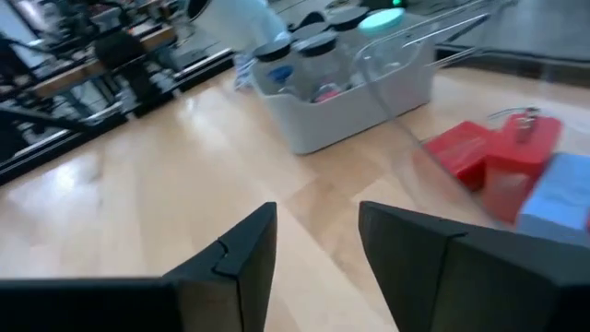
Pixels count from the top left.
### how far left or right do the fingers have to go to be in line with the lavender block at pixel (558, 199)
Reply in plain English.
For the fingers to line up with the lavender block at pixel (558, 199), the hand should shift 5.0 inches to the right.

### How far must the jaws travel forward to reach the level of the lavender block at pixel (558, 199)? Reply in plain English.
Along the tool axis, the lavender block at pixel (558, 199) sits beyond the tool tip by 1.7 inches.

